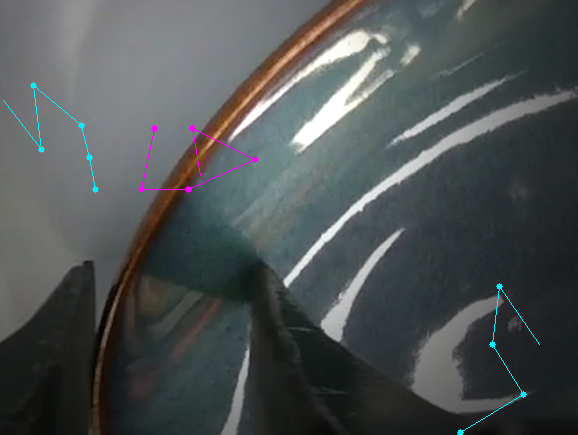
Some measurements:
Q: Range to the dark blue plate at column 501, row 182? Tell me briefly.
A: Depth: 15.2 centimetres.
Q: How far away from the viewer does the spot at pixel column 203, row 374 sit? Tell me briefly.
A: Looks like 15.5 centimetres.
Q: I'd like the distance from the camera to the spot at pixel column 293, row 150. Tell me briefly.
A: Somewhere near 13.3 centimetres.
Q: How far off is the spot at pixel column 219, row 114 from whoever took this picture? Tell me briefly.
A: Roughly 12.8 centimetres from the viewpoint.
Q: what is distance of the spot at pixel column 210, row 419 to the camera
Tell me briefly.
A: 16.3 centimetres from the camera.
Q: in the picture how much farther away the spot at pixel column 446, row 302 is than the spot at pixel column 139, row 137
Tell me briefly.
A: Close to 4.0 centimetres.
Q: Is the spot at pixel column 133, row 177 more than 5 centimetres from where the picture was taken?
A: yes
